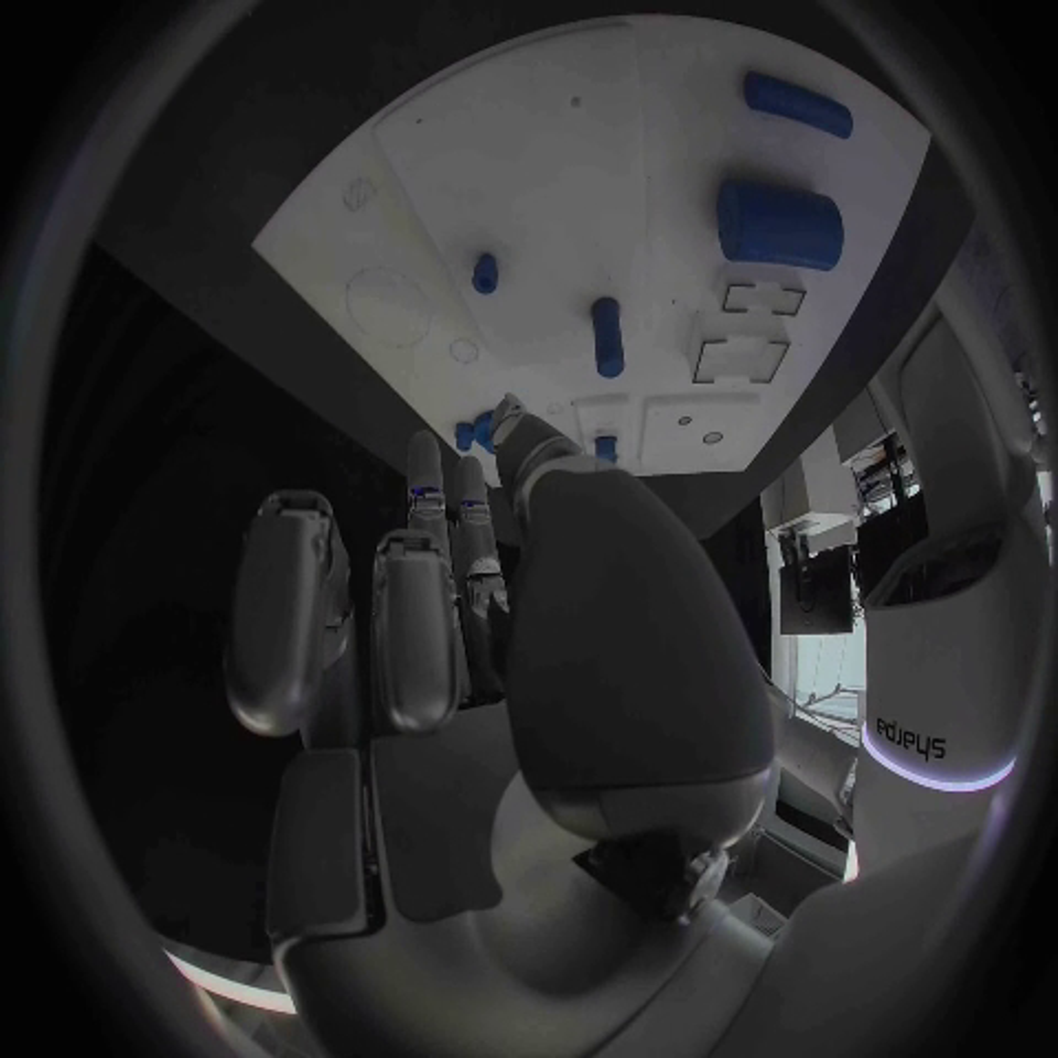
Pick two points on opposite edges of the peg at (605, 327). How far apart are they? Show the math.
Actual size ≈ 4.2 cm
Endpoints: (603, 298), (611, 377)
Size in the image = √((611 − 603)² + (377 − 298)²) = 79 px
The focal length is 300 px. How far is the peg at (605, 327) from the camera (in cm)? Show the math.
Distance = focal length × actual size ÷ size in the image = 300 × 4.2 ÷ 79 = 15.9 cm
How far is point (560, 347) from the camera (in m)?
0.192
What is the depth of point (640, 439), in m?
0.304
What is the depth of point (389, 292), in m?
0.161
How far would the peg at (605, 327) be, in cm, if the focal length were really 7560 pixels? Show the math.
Distance = focal length × actual size ÷ size in the image = 7560 × 4.2 ÷ 79 = 401.9 cm
